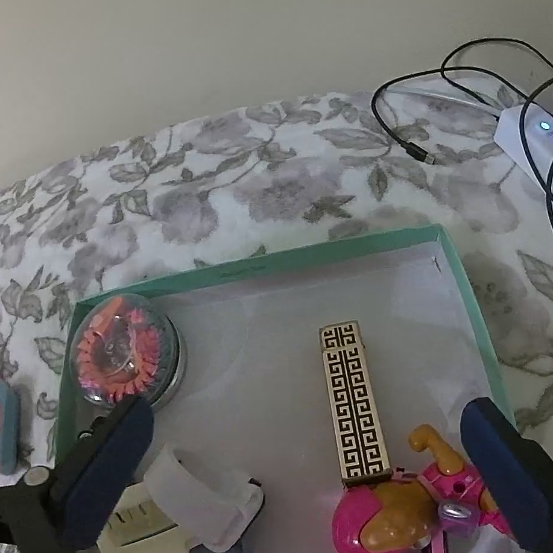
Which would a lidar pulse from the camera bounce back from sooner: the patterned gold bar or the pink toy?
The pink toy
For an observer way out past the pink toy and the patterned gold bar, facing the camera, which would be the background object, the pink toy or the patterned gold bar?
The pink toy
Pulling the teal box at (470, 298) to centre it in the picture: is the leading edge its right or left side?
Left
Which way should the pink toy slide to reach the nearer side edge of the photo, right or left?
Right
